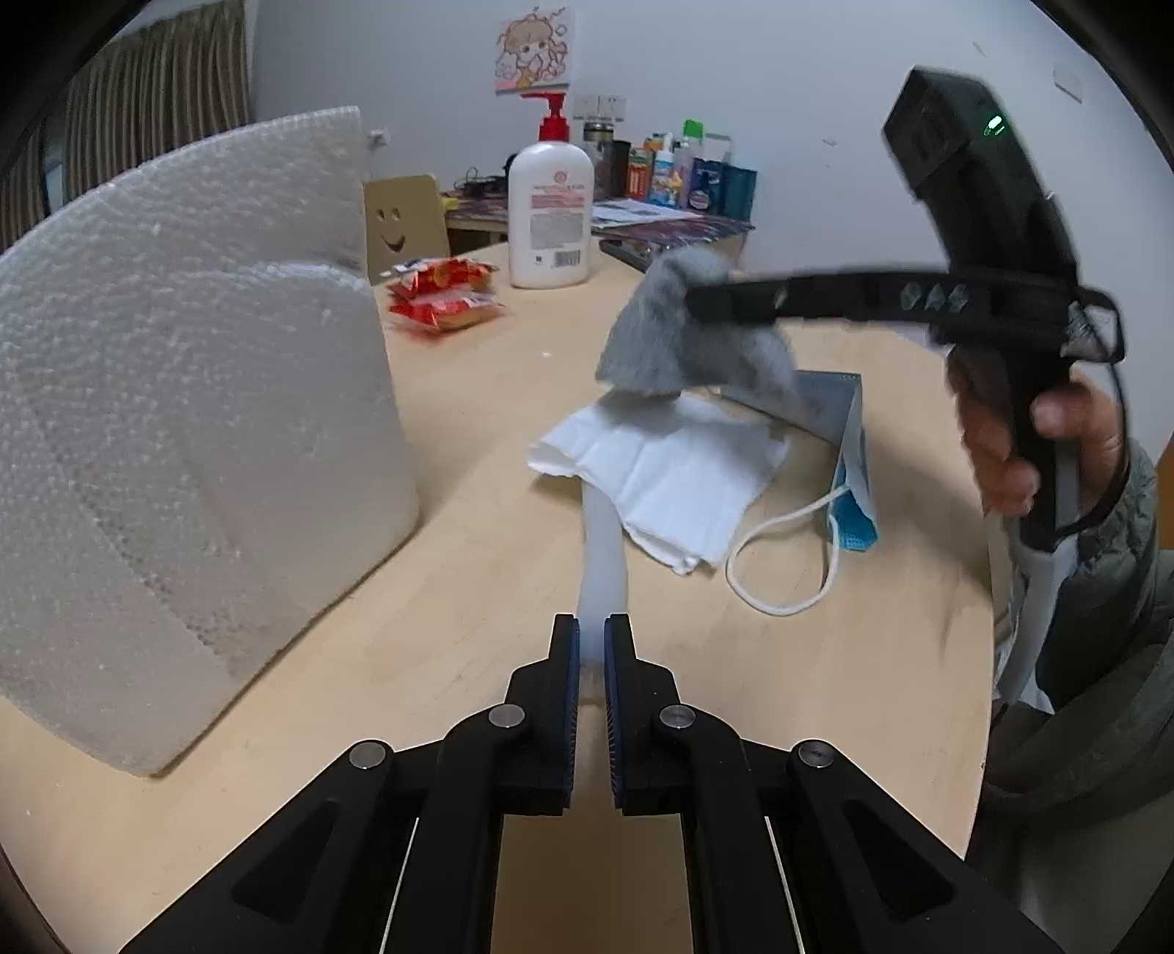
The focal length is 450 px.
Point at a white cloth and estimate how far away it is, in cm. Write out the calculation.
Pixel: (682, 468)
Opposite edges: (579, 410), (744, 512)
Size in pixels = sqrt((744 - 579)**2 + (512 - 410)**2) = 194 px
True size ~ 8.7 cm
Distance from the camera = focal length * true size / size in pixels = 450 * 8.7 / 194 = 20.2 cm
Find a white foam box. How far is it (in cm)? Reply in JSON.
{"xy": [205, 472], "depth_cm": 8.4}
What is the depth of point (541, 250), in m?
0.36
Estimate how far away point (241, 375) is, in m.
0.08
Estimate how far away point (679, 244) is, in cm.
59.8
